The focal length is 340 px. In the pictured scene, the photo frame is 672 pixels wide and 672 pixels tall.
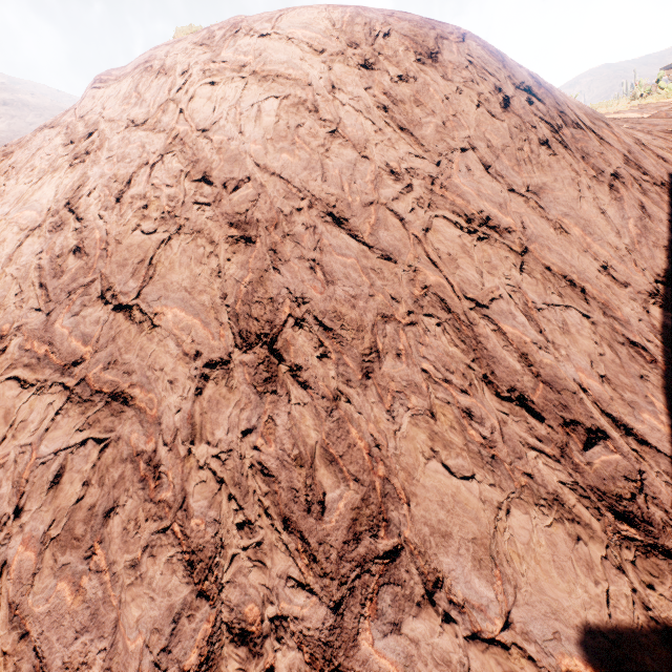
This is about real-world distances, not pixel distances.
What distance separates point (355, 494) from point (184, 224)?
3165 mm

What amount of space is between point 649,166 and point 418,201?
331 cm

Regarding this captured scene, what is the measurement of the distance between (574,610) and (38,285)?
5286mm

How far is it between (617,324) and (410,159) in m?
2.69

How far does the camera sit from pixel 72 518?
2285mm

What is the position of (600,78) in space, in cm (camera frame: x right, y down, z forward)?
(6214, -6066, 7906)

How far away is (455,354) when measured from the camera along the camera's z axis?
9.03ft

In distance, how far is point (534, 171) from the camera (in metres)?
3.87

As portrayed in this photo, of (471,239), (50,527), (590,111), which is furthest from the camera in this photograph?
(590,111)

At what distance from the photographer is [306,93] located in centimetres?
426

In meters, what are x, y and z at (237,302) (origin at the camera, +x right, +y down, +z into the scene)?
(-0.89, -0.30, 3.05)

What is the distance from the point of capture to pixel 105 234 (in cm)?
377

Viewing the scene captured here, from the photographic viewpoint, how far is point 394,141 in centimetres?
389

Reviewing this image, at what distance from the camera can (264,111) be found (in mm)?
4230

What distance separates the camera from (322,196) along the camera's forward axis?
3541mm

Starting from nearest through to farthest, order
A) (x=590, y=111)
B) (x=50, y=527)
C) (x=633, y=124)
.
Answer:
1. (x=50, y=527)
2. (x=590, y=111)
3. (x=633, y=124)

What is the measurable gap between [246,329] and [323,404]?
0.97 meters

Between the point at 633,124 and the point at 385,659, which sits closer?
the point at 385,659

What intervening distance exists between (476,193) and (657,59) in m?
123

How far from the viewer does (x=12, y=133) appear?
69438 mm

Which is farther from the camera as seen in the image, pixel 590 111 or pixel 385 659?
pixel 590 111

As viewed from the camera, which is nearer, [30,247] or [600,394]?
[600,394]

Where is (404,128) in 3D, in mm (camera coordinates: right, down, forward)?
(809, -2439, 3951)
